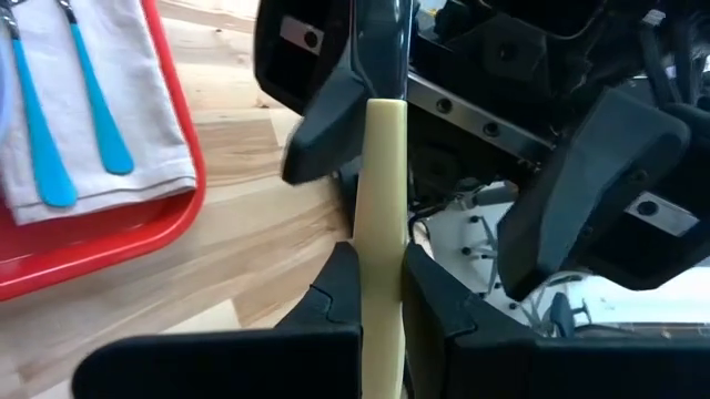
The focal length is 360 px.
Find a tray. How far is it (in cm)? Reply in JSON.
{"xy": [58, 249], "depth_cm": 23.3}
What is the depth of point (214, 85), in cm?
36.1
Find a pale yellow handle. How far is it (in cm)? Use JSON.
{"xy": [381, 208], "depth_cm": 10.0}
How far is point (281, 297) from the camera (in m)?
0.368
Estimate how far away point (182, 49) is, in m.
0.339
